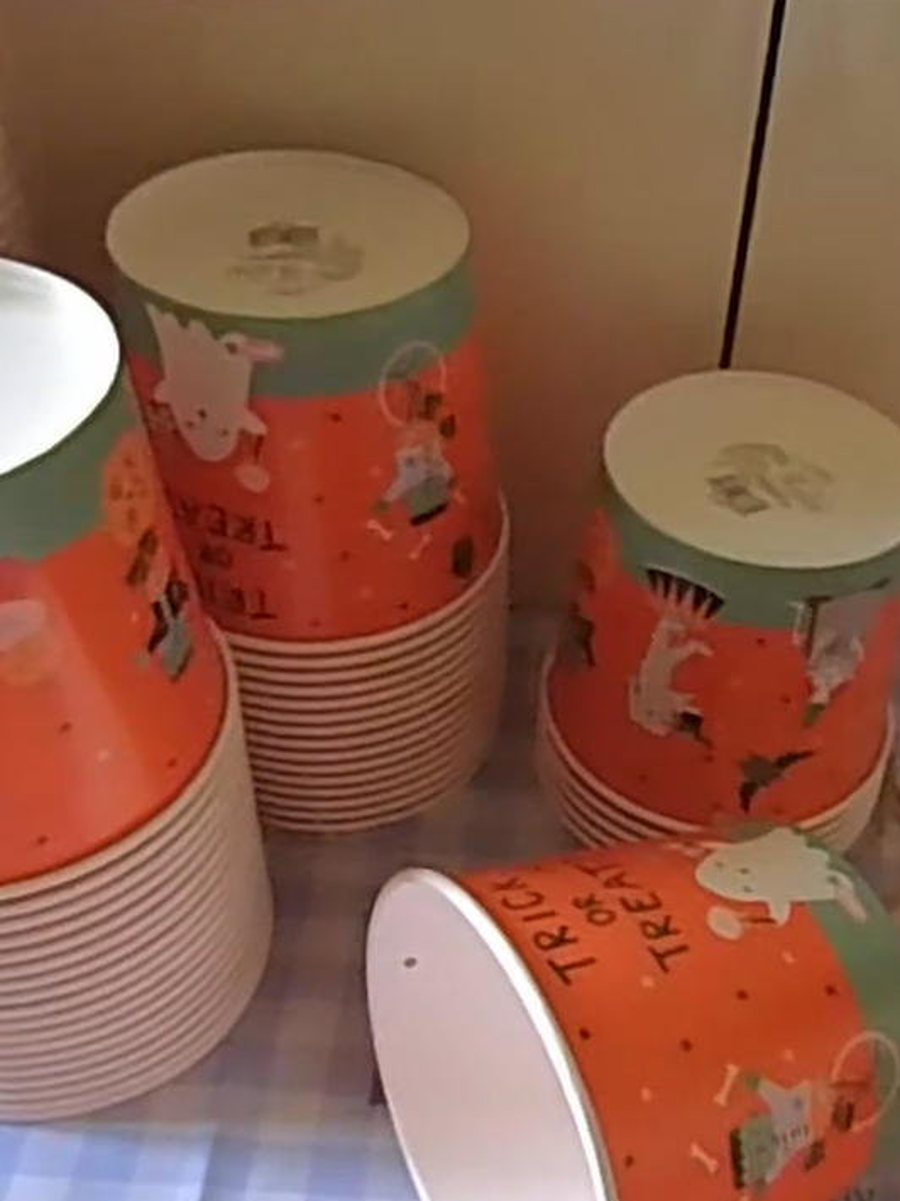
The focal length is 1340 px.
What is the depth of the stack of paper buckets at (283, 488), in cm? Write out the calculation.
Opposite edges: (274, 149), (386, 823)
True size: about 29.0 cm
Size in the image = sqrt((386 - 274)^2 + (823 - 149)^2) = 683 px
Depth = focal length * true size / size in the image = 1340 * 29.0 / 683 = 56.9 cm
